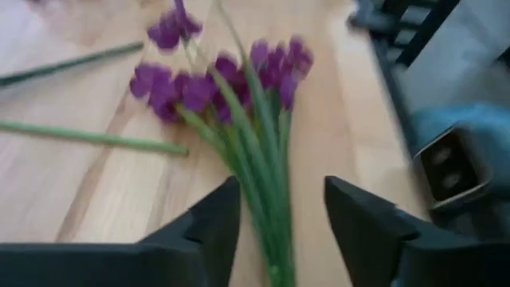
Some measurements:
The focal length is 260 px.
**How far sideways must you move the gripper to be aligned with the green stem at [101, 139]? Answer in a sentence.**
The lateral shift required before the jaws line up with the green stem at [101, 139] is 0.120m to the left.

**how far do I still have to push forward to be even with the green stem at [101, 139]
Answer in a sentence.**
The along-axis distance from the fingertips to the green stem at [101, 139] works out to 0.074m.

